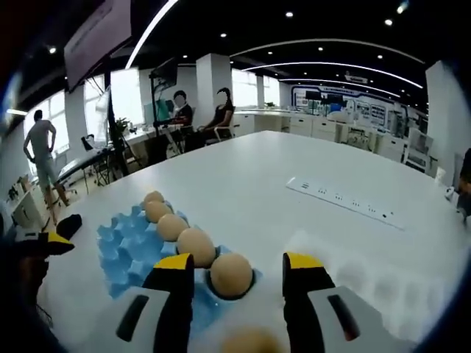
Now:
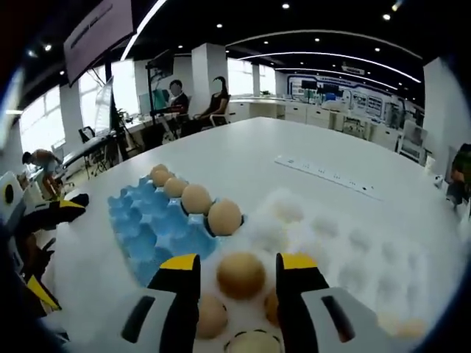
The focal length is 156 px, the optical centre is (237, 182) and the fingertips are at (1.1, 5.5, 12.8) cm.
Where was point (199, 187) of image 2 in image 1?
[199, 232]
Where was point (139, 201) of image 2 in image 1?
[129, 240]
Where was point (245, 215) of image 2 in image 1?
[256, 270]
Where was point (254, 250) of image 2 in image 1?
[266, 320]
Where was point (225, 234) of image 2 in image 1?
[232, 297]
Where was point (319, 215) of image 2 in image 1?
[341, 262]
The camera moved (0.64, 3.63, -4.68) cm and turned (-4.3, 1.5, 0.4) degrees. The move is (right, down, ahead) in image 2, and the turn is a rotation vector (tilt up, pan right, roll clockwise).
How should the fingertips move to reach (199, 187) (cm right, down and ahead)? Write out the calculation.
In image 1: (199, 232)
Lens distortion: too large to triangulate
Estimated depth ≈ 20.7 cm
Right of the camera ≈ -5.3 cm
Down from the camera ≈ 0.6 cm
From the fingertips = (right, down, depth) - fingertips = (-5.3, 0.6, 20.7) - (1.1, 5.5, 12.8) = (-6.4, -4.9, 7.9) cm
Would the fingertips close on that exact spot? no
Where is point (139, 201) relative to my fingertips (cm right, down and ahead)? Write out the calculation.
In image 1: (129, 240)
Lens distortion: too large to triangulate
Estimated depth ≈ 20.7 cm
Right of the camera ≈ -15.3 cm
Down from the camera ≈ 3.0 cm
From the fingertips = (right, down, depth) - fingertips = (-15.3, 3.0, 20.7) - (1.1, 5.5, 12.8) = (-16.4, -2.5, 7.9) cm
Would the fingertips close on that exact spot? no
